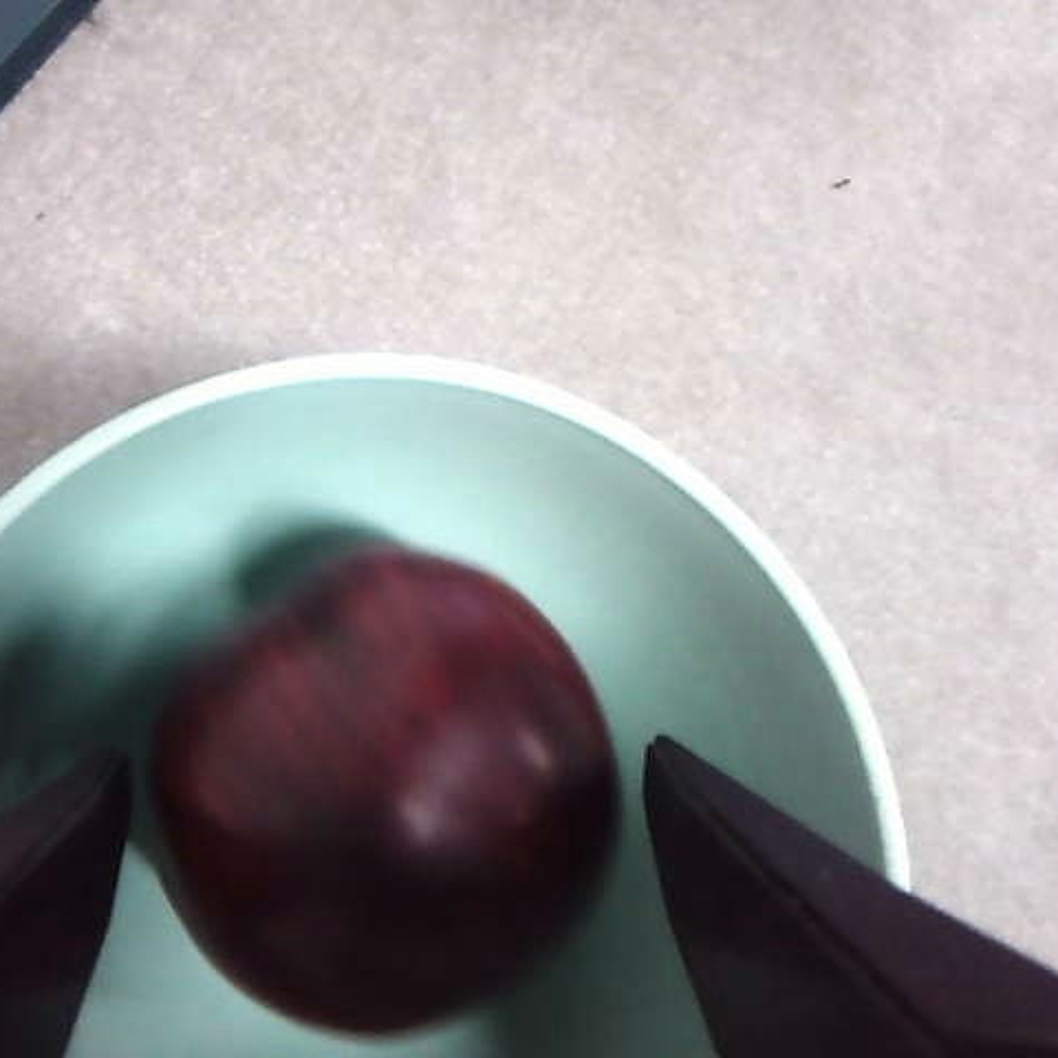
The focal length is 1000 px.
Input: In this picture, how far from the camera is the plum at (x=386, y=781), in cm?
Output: I'd estimate 10.3cm.
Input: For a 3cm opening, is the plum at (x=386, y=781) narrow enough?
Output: No
